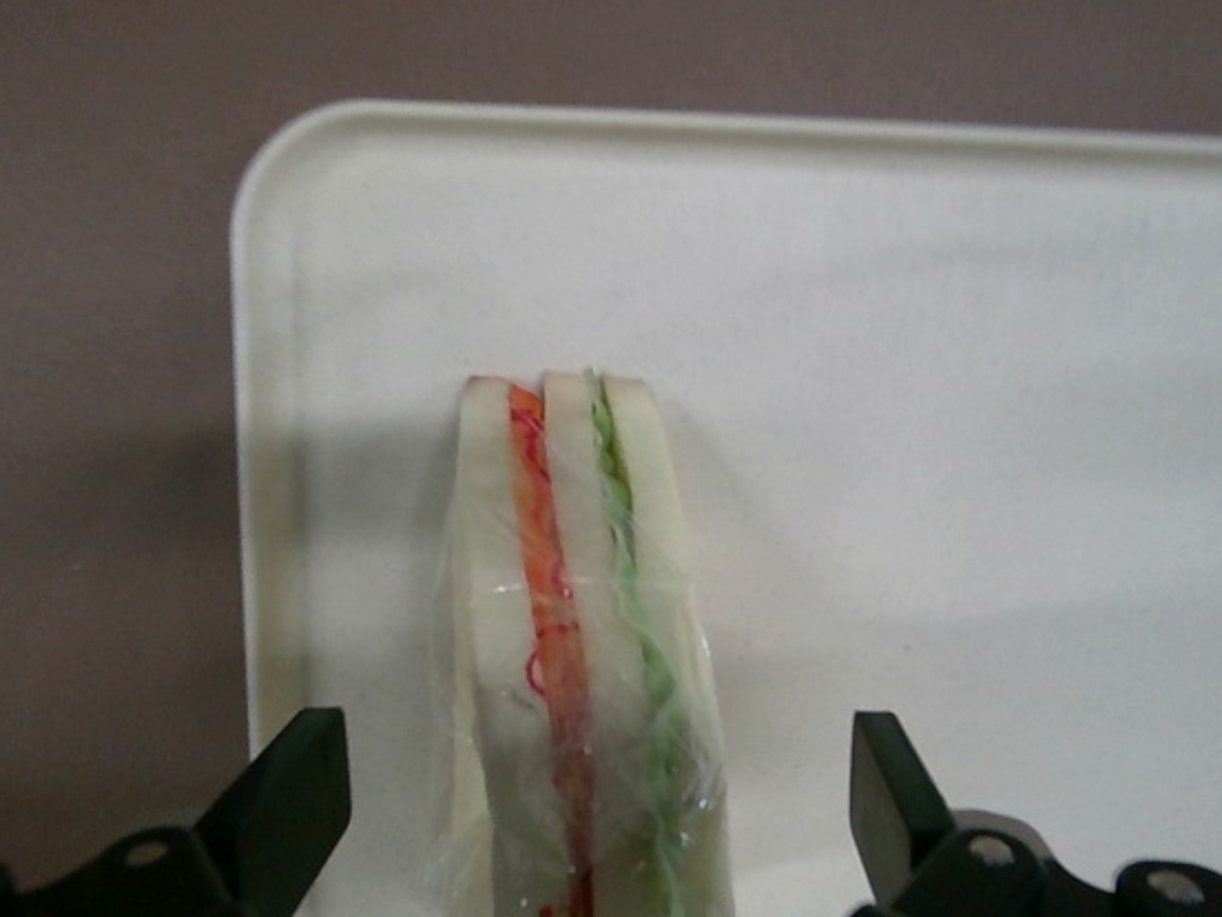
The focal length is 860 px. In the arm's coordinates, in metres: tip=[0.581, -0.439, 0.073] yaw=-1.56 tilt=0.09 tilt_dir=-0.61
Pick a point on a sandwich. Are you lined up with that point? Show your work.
Sandwich: at (587, 663)
Going straight down, the gripper lands at: (606, 725)
Gap right in the picture ≈ -0.003 m
Gap up in the picture ≈ 0.015 m
Picture right, in the arm's axes = (cos(yaw), sin(yaw)) = (cos(-1.56), sin(-1.56)) = (0.011, -1.000)
Picture up, in the arm's axes = (-sin(yaw), cos(yaw)) = (1.000, 0.011)
Move = gap right × picture right + gap up × picture up = -0.003 × (0.011, -1.000) + 0.015 × (1.000, 0.011) = (0.015, 0.003) m
Target = tip + move = (0.581, -0.439) + (0.015, 0.003) = (0.596, -0.436) m
Length of the move = √(0.015² + 0.003²) = 0.015 m
Lined up (within 0.02 m)? 0.015 < 0.02, so yes
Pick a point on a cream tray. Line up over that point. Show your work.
Cream tray: at (1019, 417)
Going straight down, the gripper lands at: (606, 725)
Gap right in the picture ≈ 0.112 m
Gap up in the picture ≈ 0.053 m
Picture right, in the arm's axes = (cos(yaw), sin(yaw)) = (cos(-1.56), sin(-1.56)) = (0.011, -1.000)
Picture up, in the arm's axes = (-sin(yaw), cos(yaw)) = (1.000, 0.011)
Move = gap right × picture right + gap up × picture up = 0.112 × (0.011, -1.000) + 0.053 × (1.000, 0.011) = (0.054, -0.111) m
Target = tip + move = (0.581, -0.439) + (0.054, -0.111) = (0.635, -0.550) m
Length of the move = √(0.054² + (-0.111)²) = 0.123 m
Lined up to begin with (within 0.02 m)? 0.123 ≥ 0.02, so no
